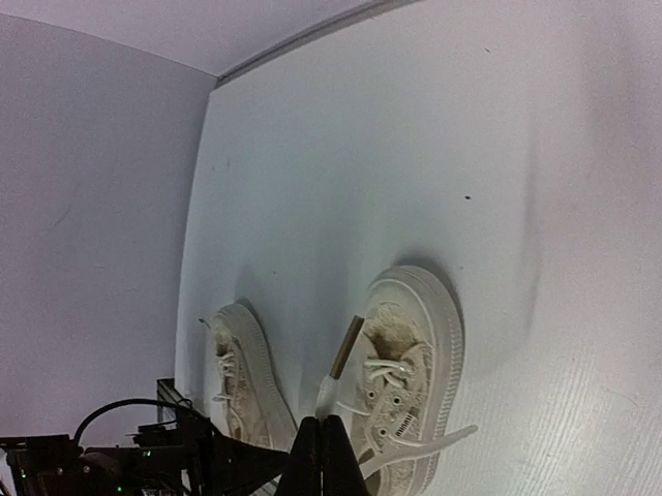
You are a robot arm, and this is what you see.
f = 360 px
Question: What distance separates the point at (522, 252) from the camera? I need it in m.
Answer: Close to 0.277 m.

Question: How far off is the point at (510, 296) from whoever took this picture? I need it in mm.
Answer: The camera is 282 mm from the point at (510, 296).

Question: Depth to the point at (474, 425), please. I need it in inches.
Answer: 11.3 in or so.

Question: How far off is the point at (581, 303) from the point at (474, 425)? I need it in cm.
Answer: They're about 14.9 cm apart.

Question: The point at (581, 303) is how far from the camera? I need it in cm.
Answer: It's 23.6 cm away.

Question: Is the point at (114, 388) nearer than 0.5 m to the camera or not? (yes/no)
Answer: No

